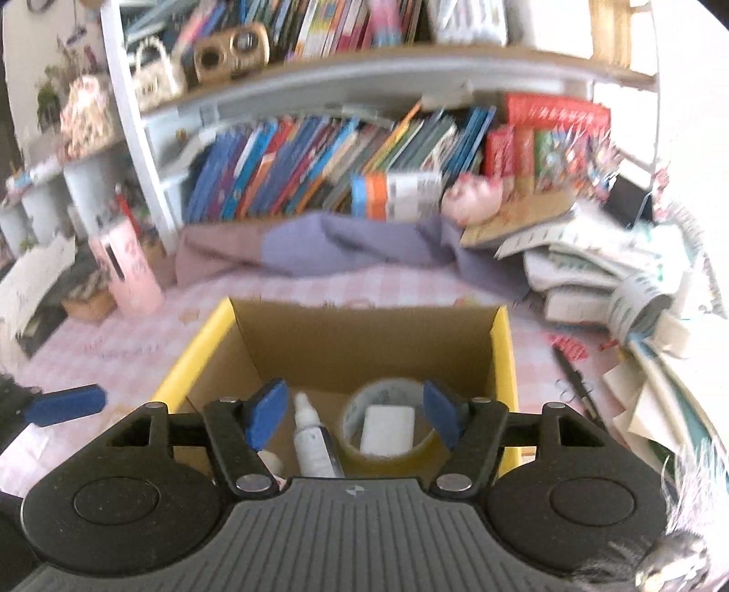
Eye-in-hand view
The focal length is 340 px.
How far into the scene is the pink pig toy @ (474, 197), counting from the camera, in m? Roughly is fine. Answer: 0.47 m
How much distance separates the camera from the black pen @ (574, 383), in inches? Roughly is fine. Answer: 12 in
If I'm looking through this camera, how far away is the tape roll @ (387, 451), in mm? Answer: 250 mm
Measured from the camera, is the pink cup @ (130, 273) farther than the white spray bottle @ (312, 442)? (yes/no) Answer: Yes
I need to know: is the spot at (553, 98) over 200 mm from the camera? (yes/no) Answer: Yes
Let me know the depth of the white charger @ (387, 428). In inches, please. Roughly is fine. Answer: 11 in
